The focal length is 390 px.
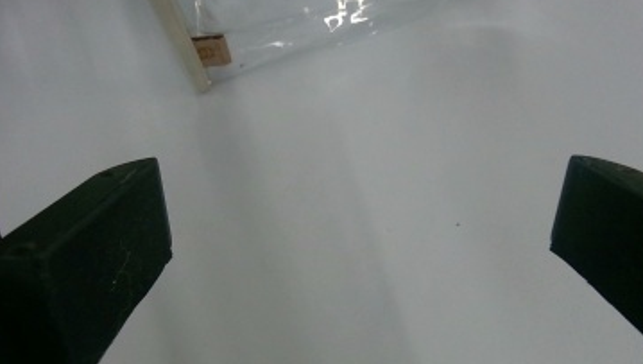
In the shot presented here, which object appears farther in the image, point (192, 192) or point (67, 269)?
point (192, 192)

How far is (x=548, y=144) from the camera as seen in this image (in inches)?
10.29

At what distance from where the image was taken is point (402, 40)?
0.872ft

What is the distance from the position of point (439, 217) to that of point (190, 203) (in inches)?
6.68

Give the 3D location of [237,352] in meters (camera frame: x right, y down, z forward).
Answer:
(-0.057, 0.115, 0.265)

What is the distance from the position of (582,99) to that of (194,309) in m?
0.302

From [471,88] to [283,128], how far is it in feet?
0.433

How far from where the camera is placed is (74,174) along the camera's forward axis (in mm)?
270

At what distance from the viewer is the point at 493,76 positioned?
26.3 cm

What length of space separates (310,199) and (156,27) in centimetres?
16.0

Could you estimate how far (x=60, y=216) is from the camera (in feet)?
0.213

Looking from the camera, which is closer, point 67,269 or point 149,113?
point 67,269

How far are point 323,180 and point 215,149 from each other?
76mm

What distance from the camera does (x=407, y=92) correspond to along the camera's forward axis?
0.265 metres

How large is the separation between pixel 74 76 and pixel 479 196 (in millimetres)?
290

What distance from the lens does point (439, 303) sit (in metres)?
0.262

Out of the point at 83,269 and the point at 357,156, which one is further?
the point at 357,156

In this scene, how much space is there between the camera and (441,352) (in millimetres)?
262

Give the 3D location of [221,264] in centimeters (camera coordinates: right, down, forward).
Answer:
(-6.8, 5.6, 26.7)

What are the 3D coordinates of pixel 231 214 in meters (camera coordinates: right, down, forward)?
(-0.061, 0.022, 0.267)

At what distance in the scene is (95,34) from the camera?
272mm
